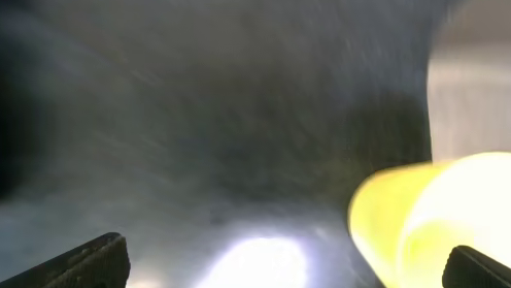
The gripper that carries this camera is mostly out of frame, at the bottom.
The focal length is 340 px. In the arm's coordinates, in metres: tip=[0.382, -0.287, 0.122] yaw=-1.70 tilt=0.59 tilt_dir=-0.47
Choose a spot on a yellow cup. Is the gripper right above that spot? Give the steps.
Yellow cup: pixel (489, 202)
Spot straight below the gripper: (242, 234)
Offset right in the picture ≈ 0.092 m
Offset up in the picture ≈ 0.023 m
Picture right, in the arm's axes = (cos(yaw), sin(yaw)) = (cos(-1.70), sin(-1.70)) = (-0.129, -0.992)
Picture up, in the arm's axes = (-sin(yaw), cos(yaw)) = (0.992, -0.129)
Move = offset right × picture right + offset up × picture up = 0.092 × (-0.129, -0.992) + 0.023 × (0.992, -0.129) = (0.011, -0.094) m
Goal = tip + move = (0.382, -0.287) + (0.011, -0.094) = (0.393, -0.381) m
Length of the move = √(0.011² + (-0.094)²) = 0.095 m
Lined up (within 0.02 m)? 0.095 ≥ 0.02, so no
